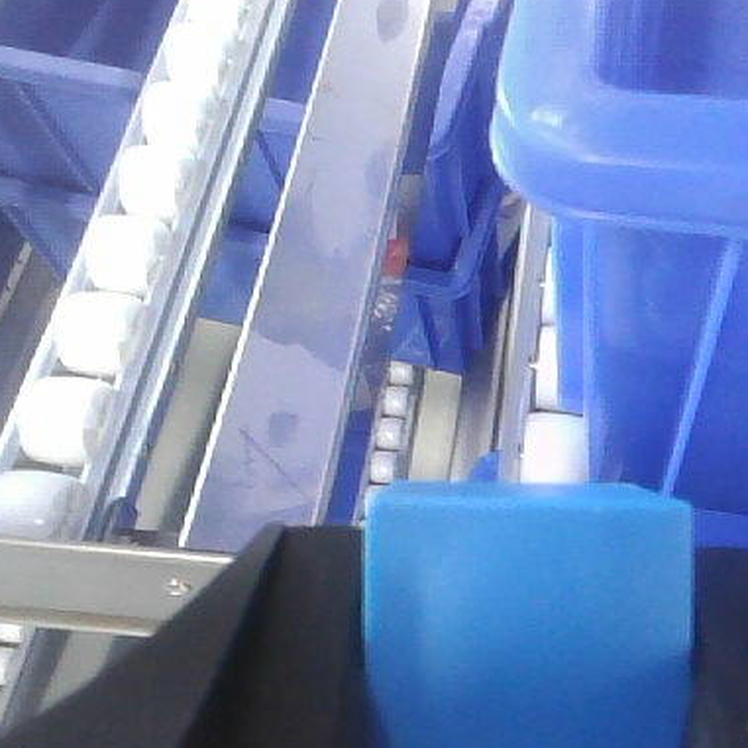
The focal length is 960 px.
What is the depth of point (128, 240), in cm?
38.1
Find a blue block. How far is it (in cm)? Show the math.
Pixel: (527, 609)
Opposite edges: (368, 659), (688, 659)
Apparent span = 688 - 368 = 320 px
Actual span ~ 3.3 cm
Distance from the camera = focal length * actual span / apparent span = 960 * 3.3 / 320 = 9.9 cm
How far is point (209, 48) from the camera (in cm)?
43.8
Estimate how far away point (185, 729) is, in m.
0.07
